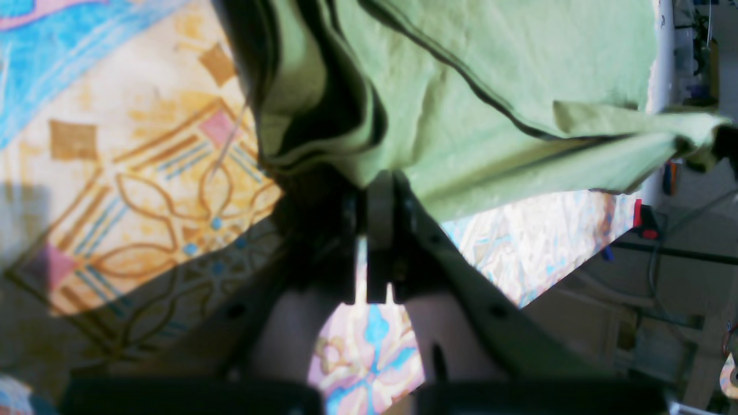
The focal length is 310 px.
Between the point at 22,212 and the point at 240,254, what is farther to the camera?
the point at 240,254

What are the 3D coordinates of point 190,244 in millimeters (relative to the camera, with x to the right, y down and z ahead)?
(-48, 9, 81)

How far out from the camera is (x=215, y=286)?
0.285 ft

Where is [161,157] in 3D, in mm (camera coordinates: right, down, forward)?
(-50, -13, 74)

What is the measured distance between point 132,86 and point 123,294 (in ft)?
0.15

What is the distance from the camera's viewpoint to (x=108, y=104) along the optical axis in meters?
0.07

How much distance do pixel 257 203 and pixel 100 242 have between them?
36 mm

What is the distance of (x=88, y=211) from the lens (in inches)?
2.60

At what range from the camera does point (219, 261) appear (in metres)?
0.09

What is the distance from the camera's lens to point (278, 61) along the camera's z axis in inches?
3.19

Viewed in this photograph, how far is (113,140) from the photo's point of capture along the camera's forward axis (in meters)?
0.07

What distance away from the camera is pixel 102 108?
0.212 feet

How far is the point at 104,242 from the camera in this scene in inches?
2.70

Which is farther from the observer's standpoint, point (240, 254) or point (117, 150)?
point (240, 254)
